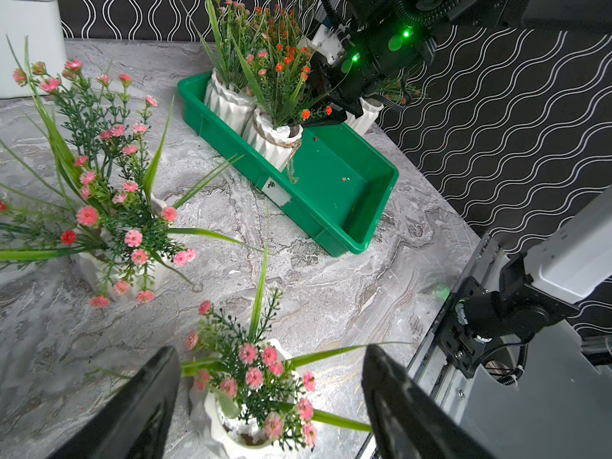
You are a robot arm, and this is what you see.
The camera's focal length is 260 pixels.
[request] The gripper tips — how far from the green tray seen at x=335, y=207? Reply in plain English.
[reply] Close to 41.4 cm.
[request] Quick one: fingertip distance to the white sticker? Reply in plain English.
[reply] It's 32.7 cm.
